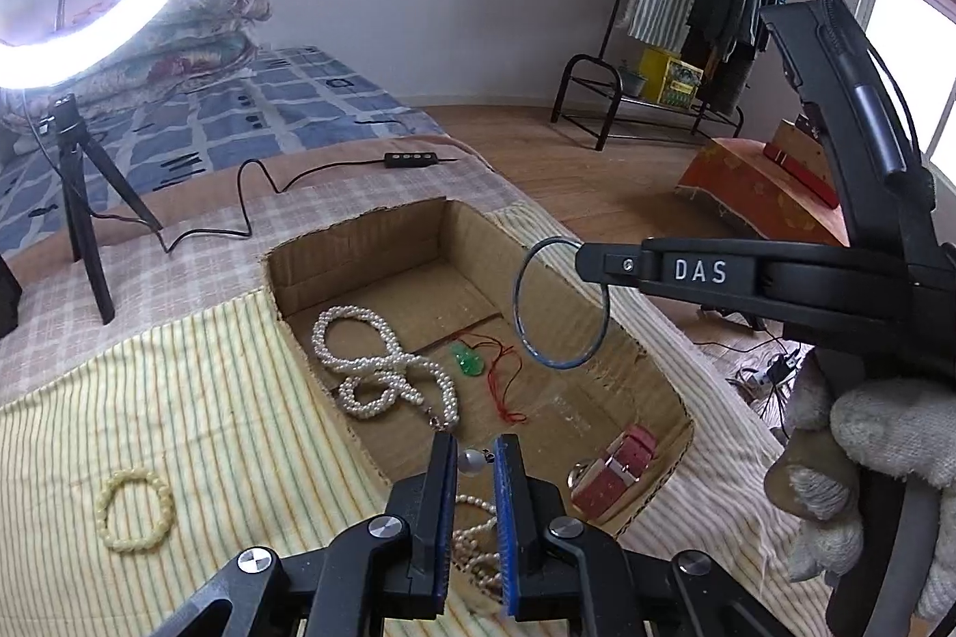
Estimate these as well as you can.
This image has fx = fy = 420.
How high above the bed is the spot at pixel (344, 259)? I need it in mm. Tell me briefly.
It's 34 mm up.
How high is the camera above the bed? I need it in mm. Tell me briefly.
The camera is at 237 mm.
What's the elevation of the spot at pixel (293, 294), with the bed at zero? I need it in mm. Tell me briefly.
Its height is 23 mm.
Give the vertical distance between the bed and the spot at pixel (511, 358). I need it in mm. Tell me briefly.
Its height is 0 mm.
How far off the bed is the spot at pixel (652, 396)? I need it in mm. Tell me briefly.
Its height is 44 mm.
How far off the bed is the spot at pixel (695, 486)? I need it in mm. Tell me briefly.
Its height is 0 mm.
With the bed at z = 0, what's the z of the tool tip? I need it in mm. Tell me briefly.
I'd estimate 118 mm.
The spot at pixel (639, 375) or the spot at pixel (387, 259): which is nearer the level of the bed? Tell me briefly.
It's the spot at pixel (387, 259).
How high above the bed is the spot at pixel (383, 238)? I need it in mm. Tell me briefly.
Its height is 41 mm.
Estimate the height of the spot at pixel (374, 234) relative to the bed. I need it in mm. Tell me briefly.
It's 47 mm up.
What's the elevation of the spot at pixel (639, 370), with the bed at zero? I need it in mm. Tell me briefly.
It's 48 mm up.
